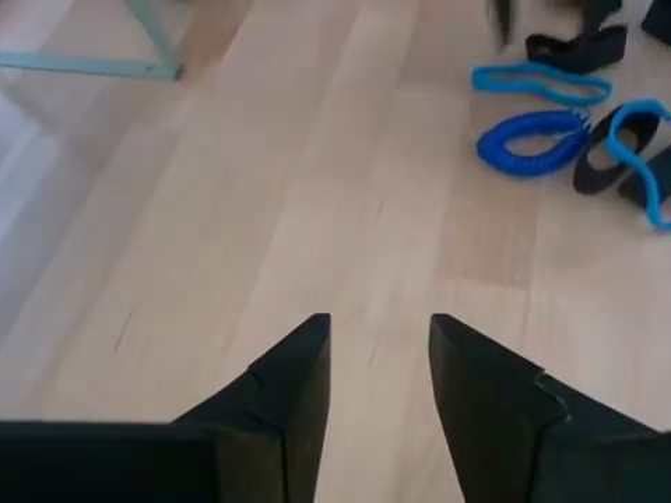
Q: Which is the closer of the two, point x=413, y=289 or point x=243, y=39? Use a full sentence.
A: When point x=413, y=289 and point x=243, y=39 are compared by distance to the camera, the closer is point x=413, y=289.
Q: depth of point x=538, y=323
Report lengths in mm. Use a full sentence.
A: The photo places point x=538, y=323 at a depth of 213mm.
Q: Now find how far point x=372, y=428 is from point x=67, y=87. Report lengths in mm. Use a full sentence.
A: As the crow flies, point x=67, y=87 to point x=372, y=428 is 356mm.
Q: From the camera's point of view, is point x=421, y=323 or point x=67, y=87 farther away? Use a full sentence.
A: Of point x=67, y=87 and point x=421, y=323, the more remote from the camera is point x=67, y=87.
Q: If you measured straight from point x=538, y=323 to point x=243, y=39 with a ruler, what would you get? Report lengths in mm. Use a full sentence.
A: A straight line from point x=538, y=323 to point x=243, y=39 would be 295mm long.
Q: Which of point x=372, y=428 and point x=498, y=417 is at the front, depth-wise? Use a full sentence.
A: Weighing point x=372, y=428 against point x=498, y=417 for camera distance, the nearer is point x=498, y=417.
